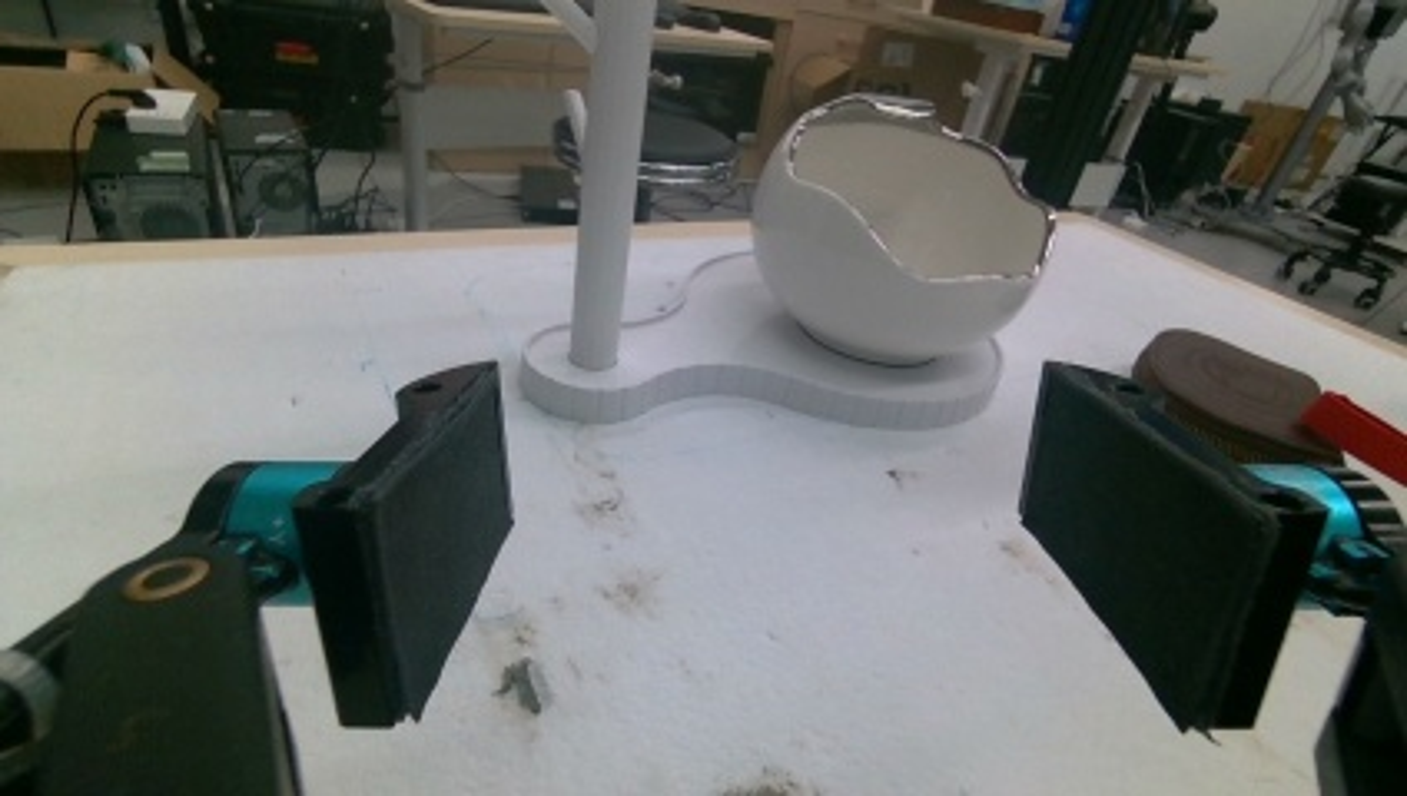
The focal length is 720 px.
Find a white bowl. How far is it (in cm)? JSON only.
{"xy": [900, 227], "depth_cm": 38.4}
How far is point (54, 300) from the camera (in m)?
0.30
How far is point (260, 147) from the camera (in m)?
1.38
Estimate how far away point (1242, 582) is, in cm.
6.5
